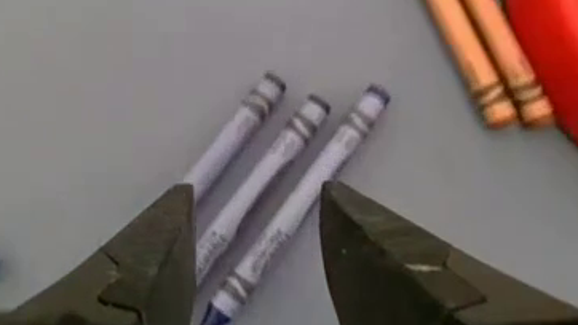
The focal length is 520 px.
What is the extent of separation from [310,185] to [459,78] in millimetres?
60

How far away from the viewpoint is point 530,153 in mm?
173

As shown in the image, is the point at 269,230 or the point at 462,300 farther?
the point at 269,230

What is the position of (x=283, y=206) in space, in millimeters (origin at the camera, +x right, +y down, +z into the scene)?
(-2, 13, 158)

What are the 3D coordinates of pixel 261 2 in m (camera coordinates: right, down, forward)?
(-0.009, -0.053, 0.171)

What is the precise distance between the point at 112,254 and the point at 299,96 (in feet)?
0.35

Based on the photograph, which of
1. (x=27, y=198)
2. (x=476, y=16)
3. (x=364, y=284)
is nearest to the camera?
(x=364, y=284)

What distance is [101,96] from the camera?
15.9 cm

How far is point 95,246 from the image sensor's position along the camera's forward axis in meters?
0.15

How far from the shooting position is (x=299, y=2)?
0.17 meters

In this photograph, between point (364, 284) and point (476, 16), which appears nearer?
point (364, 284)

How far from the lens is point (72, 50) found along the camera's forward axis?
0.16 m

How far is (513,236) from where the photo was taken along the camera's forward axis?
0.17 meters

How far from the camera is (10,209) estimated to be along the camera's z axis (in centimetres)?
14.9

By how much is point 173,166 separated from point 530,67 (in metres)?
0.11

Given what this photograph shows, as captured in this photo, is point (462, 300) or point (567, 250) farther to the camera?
point (567, 250)

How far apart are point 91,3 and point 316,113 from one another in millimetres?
83

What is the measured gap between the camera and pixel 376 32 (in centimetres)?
17.4

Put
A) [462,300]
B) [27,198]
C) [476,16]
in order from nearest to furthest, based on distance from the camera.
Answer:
[462,300] < [27,198] < [476,16]

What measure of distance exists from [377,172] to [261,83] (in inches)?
1.77

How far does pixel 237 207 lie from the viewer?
15.2cm

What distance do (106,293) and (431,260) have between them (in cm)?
4.4

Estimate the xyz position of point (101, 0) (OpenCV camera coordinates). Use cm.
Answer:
(-6.2, -5.4, 16.4)
